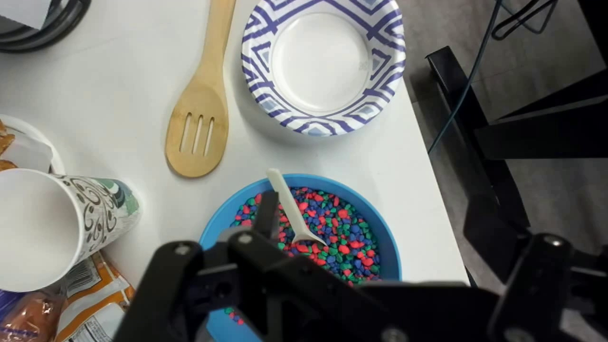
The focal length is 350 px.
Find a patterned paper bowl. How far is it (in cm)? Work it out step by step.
Position in the image: (324, 53)
Opposite edges: (242, 68), (403, 68)
Span in pixels = 403 - 242 = 161 px
Actual span ≈ 14.7 cm
Depth = focal length * actual span / span in pixels = 350 * 14.7 / 161 = 32.0 cm
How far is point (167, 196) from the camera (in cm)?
35.8
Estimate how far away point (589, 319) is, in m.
0.115
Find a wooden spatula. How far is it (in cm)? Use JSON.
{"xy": [197, 131], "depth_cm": 35.5}
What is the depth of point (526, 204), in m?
1.206
